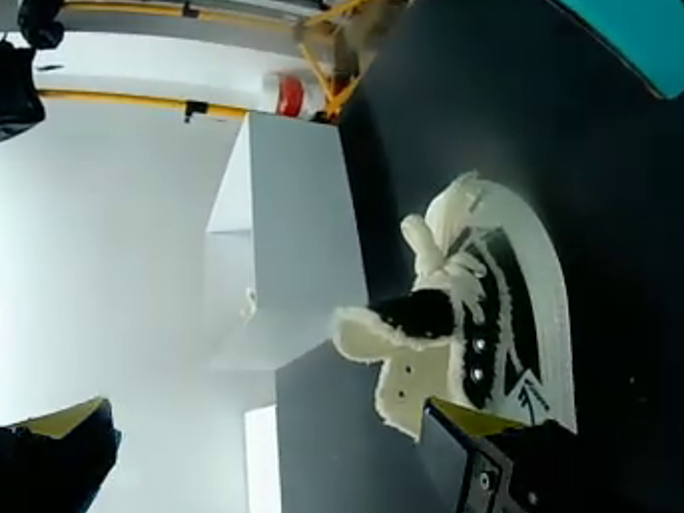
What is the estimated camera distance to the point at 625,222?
21.8cm

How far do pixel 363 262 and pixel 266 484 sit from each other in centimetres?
106.7

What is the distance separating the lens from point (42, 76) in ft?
5.730

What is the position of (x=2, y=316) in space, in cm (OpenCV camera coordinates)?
(-132.6, 24.2, 125.2)

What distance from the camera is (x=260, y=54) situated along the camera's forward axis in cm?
204.4

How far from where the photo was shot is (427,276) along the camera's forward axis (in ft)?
0.888

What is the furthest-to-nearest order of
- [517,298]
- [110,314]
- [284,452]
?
[110,314]
[284,452]
[517,298]

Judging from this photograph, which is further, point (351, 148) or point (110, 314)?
point (110, 314)

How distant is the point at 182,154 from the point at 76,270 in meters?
0.757

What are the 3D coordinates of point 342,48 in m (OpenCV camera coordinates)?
(0.034, -1.152, 2.147)

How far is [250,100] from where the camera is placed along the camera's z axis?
2295mm

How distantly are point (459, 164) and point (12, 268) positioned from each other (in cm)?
174.6

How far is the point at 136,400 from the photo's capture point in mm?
1393

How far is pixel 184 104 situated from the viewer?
136.1cm

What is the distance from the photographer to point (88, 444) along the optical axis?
8.4 cm

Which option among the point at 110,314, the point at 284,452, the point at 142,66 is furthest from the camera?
the point at 142,66

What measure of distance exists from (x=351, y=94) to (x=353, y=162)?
10.5 cm

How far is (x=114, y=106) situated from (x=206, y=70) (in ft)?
1.769

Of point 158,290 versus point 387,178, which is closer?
point 387,178

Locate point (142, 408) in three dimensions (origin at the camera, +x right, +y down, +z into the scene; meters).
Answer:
(-0.741, 0.584, 1.393)

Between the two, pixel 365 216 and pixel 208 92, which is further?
pixel 208 92

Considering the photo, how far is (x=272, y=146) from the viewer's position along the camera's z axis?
0.546 m

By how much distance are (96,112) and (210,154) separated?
2.140 ft
